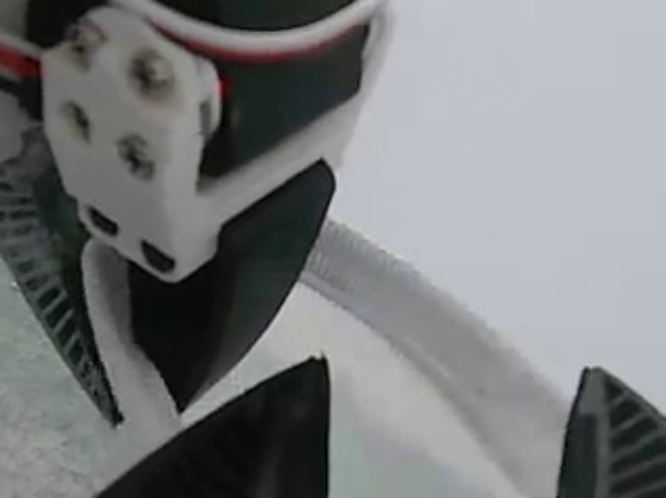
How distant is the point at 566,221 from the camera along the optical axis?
46.6 centimetres

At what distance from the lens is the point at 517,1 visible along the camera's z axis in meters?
0.474

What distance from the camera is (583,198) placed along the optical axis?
45.9 cm

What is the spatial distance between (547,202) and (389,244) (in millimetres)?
104

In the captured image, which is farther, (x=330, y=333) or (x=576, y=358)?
(x=330, y=333)

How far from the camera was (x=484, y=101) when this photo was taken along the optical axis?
1.613 feet

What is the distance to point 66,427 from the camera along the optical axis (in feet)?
1.523

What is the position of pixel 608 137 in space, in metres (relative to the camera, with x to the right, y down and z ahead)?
(0.133, -0.054, 0.448)

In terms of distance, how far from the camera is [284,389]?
0.123 m

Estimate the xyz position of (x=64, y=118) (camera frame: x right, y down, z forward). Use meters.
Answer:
(-0.035, -0.017, 0.126)

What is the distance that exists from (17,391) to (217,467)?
0.401 m

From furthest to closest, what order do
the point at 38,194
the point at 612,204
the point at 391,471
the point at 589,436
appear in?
1. the point at 391,471
2. the point at 612,204
3. the point at 38,194
4. the point at 589,436

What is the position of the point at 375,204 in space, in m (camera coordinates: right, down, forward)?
(0.024, -0.025, 0.544)

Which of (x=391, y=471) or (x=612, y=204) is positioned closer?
(x=612, y=204)

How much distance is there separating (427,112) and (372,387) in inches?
6.42

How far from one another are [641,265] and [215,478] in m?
0.371

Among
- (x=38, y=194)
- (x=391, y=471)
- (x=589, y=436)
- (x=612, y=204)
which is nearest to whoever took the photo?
(x=589, y=436)

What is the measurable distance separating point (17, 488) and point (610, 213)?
0.952 ft

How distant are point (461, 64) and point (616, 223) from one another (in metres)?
0.122

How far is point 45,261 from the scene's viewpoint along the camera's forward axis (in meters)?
0.161

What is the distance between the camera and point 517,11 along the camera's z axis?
475 mm

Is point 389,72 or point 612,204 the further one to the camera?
point 389,72

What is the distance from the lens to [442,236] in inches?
20.28
